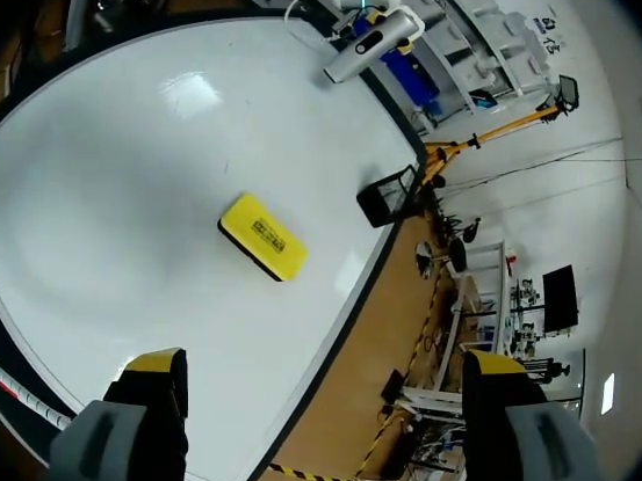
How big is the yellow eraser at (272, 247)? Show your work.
Actual size ≈ 10.6 cm
Edge pixels: (231, 208), (297, 271)
Size in pixels = √((297 - 231)² + (271 - 208)²) = 91 px
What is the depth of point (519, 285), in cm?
216.7
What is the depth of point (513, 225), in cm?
227.7
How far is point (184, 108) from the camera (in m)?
0.249
